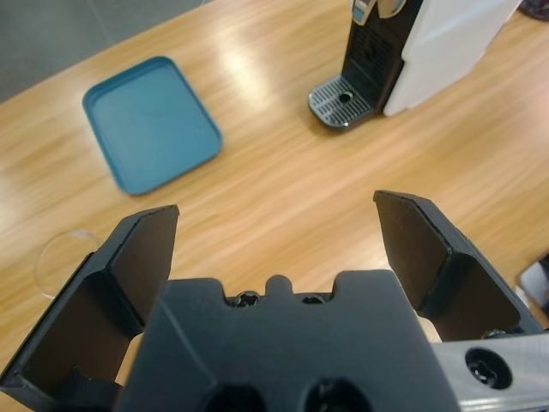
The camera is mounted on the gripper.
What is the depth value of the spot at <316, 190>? It's roughly 36.3 cm from the lens.
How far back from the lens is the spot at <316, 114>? Depth: 37.9 cm.
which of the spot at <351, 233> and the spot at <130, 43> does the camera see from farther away The spot at <130, 43> is farther.
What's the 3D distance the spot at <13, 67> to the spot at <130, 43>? The distance is about 192.3 cm.
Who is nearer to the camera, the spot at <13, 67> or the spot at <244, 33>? The nearer one is the spot at <244, 33>.
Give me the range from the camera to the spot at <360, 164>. Roughly 37.3 cm.
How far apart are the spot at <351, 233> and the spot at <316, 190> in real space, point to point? Estimated: 7.6 cm.
